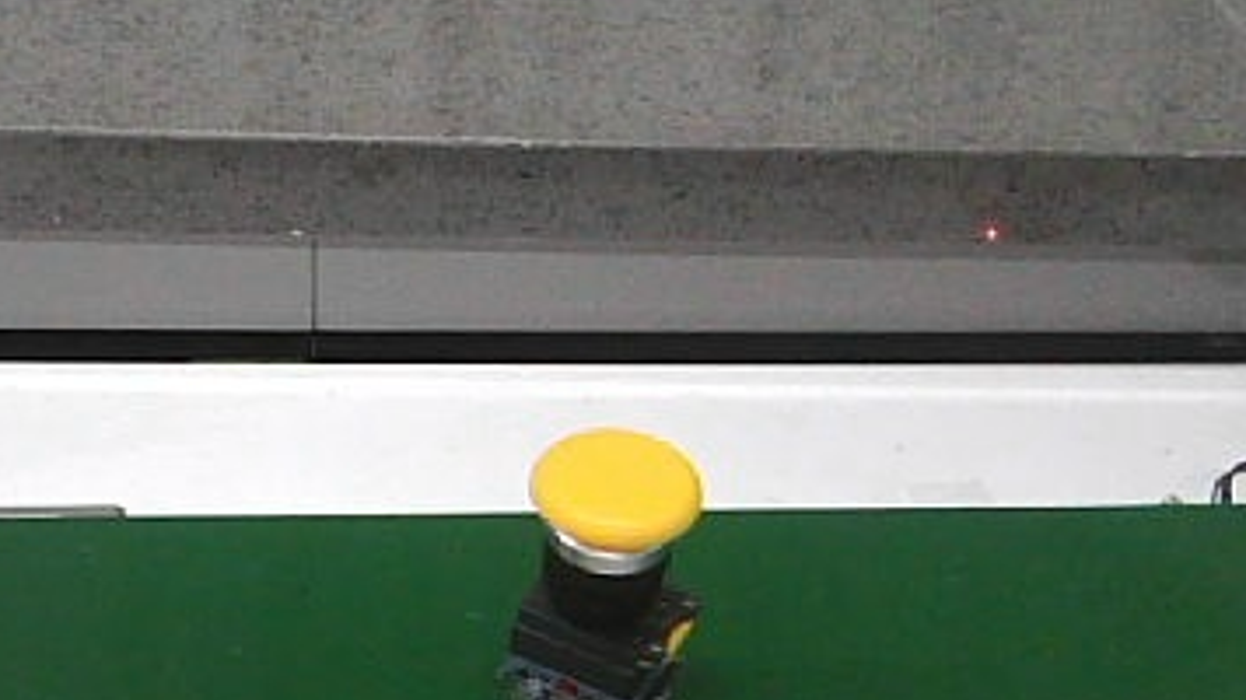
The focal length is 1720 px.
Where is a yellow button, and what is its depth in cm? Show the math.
Position in the image: (617, 488)
Opposite edges: (533, 491), (698, 491)
Apparent size = 698 - 533 = 165 px
Physical size ≈ 3.6 cm
Distance = focal length × physical size / apparent size = 1720 × 3.6 / 165 = 37.5 cm
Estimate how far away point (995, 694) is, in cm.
43.6
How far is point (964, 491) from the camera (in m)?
0.61
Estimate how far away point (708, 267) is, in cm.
64.5
